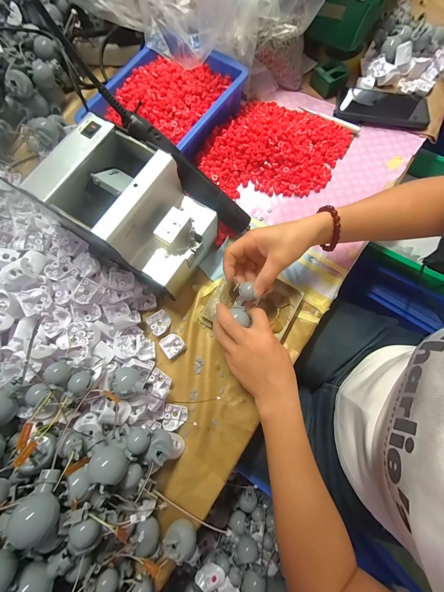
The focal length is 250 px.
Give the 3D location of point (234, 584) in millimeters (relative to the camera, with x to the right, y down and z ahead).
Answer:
(22, 492, 423)

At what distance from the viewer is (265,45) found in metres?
0.436

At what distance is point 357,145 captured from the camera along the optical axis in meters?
0.457

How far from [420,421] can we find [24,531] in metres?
0.349

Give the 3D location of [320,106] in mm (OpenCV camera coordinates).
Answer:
(191, -368, 482)

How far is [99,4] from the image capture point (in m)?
0.417

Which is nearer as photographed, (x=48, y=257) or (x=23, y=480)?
(x=23, y=480)

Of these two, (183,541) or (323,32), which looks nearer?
(183,541)

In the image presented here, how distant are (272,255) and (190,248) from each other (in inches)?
4.27

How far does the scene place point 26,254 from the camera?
1.030 feet

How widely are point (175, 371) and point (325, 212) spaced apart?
0.968ft

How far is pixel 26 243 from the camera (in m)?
0.336

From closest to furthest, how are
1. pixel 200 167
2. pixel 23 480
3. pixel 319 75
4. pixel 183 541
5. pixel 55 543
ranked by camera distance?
pixel 55 543, pixel 23 480, pixel 183 541, pixel 200 167, pixel 319 75

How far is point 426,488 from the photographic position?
0.614 ft

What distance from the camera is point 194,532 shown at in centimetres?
30.4

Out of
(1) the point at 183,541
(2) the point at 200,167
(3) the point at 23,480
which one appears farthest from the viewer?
(2) the point at 200,167

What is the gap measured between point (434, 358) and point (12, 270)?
454mm

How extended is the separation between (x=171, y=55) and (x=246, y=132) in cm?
20.1

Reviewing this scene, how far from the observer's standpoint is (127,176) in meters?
0.312

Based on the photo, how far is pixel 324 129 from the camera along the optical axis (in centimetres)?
44.5

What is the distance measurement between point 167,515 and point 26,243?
402 mm

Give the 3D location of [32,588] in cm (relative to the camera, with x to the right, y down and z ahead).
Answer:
(-17.2, 26.6, 22.5)

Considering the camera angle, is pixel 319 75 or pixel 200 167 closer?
pixel 200 167
